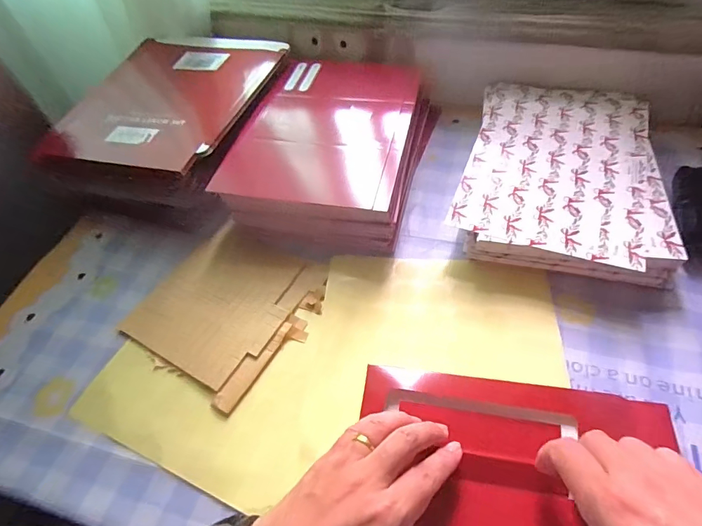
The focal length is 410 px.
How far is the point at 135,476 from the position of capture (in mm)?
326

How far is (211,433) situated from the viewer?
339 millimetres

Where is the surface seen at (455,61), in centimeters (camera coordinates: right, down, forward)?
(14.2, -27.2, 54.5)

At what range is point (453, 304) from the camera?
38.6 cm

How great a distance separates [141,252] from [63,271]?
85 mm

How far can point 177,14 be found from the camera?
1.901 ft

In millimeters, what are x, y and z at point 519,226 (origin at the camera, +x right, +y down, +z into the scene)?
(159, -34, 379)

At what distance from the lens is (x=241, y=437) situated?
336 mm

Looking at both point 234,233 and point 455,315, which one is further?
point 234,233

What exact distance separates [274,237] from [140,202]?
0.592 ft

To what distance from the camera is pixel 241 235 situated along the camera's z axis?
0.464 meters

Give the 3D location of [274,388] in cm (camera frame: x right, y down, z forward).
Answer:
(-6.5, 10.9, 35.8)

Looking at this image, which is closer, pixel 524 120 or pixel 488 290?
pixel 488 290

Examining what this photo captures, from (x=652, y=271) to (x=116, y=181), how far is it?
23.02 inches

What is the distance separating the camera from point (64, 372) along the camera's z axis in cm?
39.0

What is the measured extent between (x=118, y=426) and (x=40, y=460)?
0.059 meters

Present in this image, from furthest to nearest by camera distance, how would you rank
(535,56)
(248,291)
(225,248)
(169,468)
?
(535,56) → (225,248) → (248,291) → (169,468)

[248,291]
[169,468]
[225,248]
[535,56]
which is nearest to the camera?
[169,468]

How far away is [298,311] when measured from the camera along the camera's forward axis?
0.399 meters

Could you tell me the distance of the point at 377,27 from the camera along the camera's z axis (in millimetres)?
536

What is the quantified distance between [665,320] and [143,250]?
0.528 meters

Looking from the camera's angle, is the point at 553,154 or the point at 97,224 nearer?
the point at 553,154

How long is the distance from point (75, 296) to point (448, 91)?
1.703 ft
